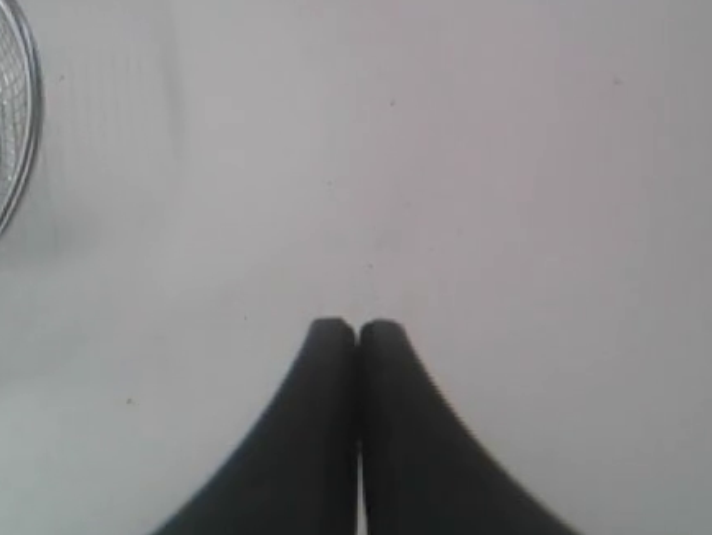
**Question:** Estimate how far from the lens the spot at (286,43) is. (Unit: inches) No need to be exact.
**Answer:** 16 in.

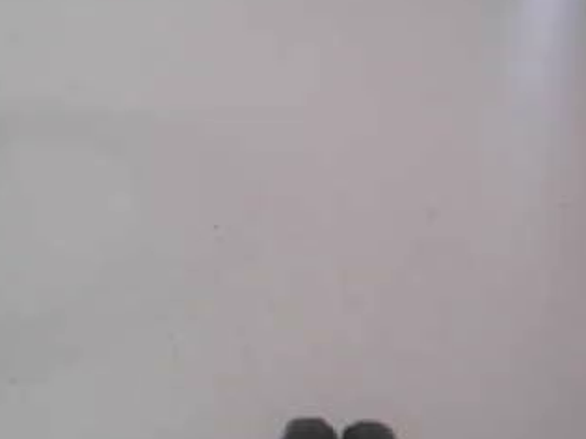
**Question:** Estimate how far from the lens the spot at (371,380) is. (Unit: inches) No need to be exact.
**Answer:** 13 in.

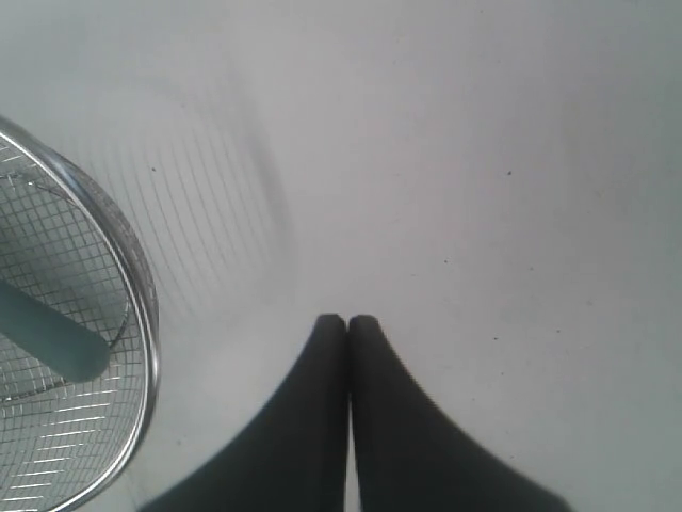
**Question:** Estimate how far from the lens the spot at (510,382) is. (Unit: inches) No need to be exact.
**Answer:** 9 in.

